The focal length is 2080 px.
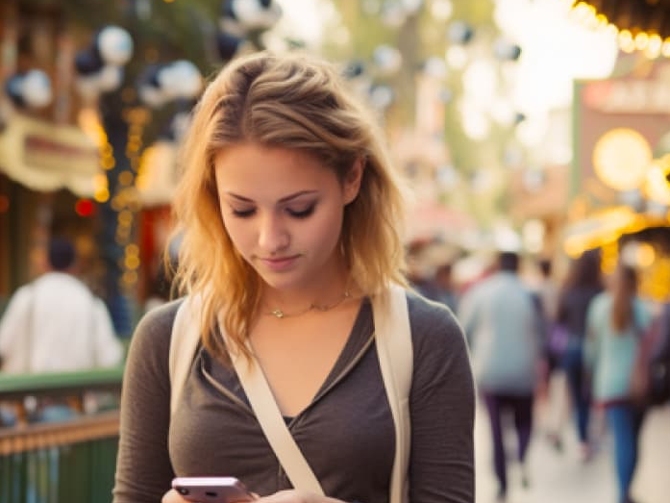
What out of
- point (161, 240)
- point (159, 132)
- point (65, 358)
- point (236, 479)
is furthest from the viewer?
point (161, 240)

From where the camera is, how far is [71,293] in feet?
37.5

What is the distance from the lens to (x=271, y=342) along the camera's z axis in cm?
309

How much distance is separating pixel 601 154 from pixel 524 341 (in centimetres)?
1863

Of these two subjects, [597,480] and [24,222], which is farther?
[24,222]

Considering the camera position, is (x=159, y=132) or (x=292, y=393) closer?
(x=292, y=393)

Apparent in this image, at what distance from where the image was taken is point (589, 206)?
38.6 meters

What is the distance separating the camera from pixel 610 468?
19.0 m

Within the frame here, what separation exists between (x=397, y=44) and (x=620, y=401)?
3568 cm

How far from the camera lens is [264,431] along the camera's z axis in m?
2.96

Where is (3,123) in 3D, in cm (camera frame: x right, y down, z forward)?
(-331, -128, 2090)

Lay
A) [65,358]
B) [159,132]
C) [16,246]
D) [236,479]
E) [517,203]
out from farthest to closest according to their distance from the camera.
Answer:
[517,203] → [16,246] → [159,132] → [65,358] → [236,479]

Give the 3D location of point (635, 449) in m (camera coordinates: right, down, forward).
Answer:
(2.06, 1.36, 14.23)

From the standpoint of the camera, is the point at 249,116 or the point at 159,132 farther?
the point at 159,132

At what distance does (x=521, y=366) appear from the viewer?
15940mm

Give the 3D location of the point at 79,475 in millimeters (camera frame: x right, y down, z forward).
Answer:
(-1154, 1011, 9400)

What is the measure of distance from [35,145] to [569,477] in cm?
1222

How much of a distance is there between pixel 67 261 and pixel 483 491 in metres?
5.86

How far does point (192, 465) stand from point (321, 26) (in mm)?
58813

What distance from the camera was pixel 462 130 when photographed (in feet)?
234

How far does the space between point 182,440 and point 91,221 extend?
107 feet

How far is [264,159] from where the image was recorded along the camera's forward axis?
9.70 ft

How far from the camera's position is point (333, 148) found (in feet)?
9.76
